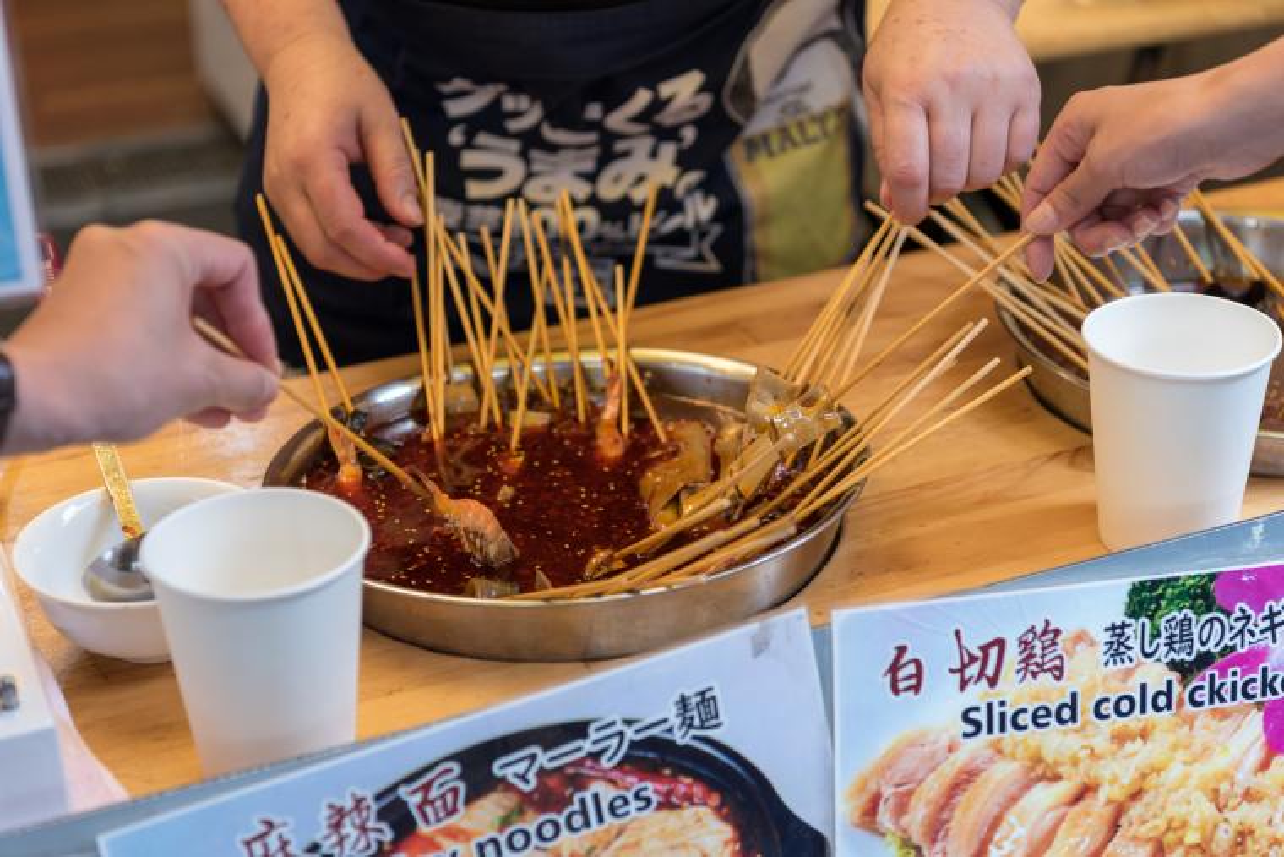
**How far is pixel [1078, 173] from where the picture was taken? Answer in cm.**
about 96.9 centimetres

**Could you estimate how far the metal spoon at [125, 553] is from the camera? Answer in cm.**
about 89.2 centimetres

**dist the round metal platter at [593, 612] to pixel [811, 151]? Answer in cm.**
about 53.8 centimetres

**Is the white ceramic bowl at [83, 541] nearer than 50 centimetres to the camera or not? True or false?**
false

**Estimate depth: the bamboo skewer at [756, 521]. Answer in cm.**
about 91.9 centimetres

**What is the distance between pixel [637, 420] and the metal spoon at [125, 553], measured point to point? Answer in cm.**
about 26.2 centimetres

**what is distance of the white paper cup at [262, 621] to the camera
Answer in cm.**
about 76.8 centimetres

